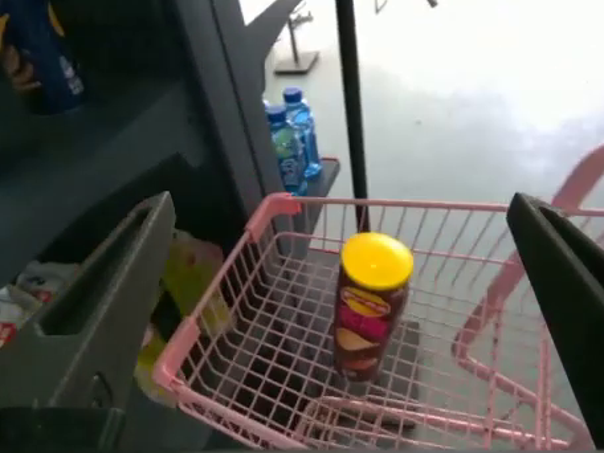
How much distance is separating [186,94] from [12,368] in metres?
0.399

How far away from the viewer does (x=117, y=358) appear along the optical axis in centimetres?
8.4

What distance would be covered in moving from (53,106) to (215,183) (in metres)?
0.180

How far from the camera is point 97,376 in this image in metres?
0.076

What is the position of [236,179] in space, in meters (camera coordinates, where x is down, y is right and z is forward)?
(-0.055, -0.076, 0.511)

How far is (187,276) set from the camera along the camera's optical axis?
1.883 feet

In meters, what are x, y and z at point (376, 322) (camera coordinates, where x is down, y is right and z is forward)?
(0.089, 0.070, 0.403)

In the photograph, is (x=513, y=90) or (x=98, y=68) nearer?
(x=98, y=68)

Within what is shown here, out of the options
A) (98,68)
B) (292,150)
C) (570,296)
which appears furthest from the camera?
(292,150)

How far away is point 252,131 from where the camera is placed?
52.7 centimetres

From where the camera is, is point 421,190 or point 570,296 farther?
point 421,190

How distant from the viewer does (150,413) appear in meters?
0.637

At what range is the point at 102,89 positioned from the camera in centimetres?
43.4

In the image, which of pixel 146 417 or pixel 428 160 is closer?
pixel 146 417

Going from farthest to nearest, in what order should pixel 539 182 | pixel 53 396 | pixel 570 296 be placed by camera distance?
pixel 539 182, pixel 570 296, pixel 53 396

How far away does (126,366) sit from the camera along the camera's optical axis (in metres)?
0.089

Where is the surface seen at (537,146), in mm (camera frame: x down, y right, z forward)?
(-313, 919, 1678)

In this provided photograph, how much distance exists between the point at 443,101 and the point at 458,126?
0.197m

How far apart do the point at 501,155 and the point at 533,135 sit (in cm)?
18.5

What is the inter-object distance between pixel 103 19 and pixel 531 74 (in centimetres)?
208.9

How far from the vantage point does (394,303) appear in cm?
37.9

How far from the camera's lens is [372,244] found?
0.390 m
